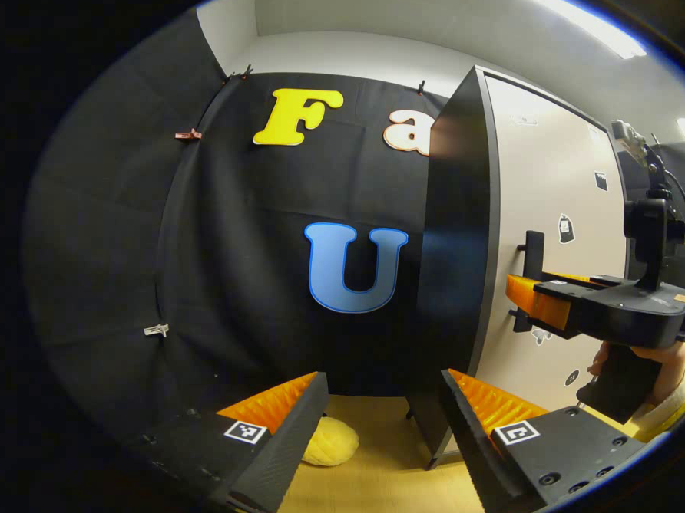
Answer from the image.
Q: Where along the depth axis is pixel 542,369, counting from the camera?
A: Approximately 26.4 cm.
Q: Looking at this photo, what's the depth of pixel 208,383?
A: Approximately 71.9 cm.
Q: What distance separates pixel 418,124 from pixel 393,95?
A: Approximately 20.4 cm.
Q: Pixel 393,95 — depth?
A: Approximately 81.3 cm.
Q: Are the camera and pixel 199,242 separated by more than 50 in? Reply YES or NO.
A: NO.
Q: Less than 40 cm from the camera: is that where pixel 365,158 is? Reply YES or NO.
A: NO.
